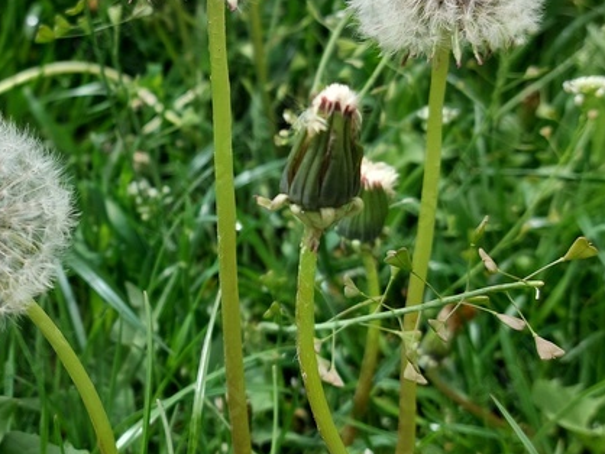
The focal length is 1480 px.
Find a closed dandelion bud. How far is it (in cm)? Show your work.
Pixel: (326, 156)
Endpoints: (313, 226), (337, 84)
Apparent size = √((337 - 313)² + (226 - 84)²) = 144 px
True size ≈ 2.4 cm
Distance = focal length × true size / apparent size = 1480 × 2.4 / 144 = 24.7 cm
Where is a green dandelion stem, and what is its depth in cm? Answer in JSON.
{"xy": [229, 258], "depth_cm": 27.5}
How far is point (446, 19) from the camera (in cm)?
27.2
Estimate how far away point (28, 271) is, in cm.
25.9
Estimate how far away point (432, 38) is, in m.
0.275
